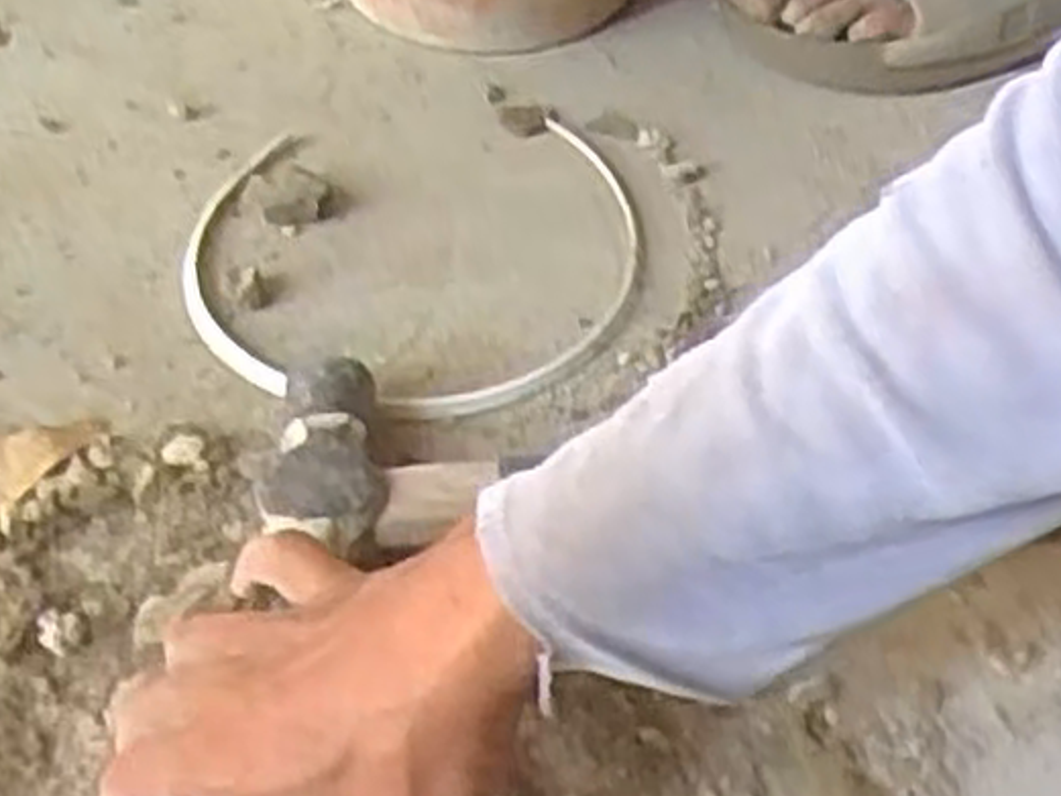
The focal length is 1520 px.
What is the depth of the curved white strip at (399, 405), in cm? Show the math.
Edges: (181, 303), (647, 247)
Actual span ~ 19.6 cm
Span in the image = sqrt((647 - 181)**2 + (303 - 247)**2) = 469 px
Depth = focal length * actual span / span in the image = 1520 * 19.6 / 469 = 63.5 cm
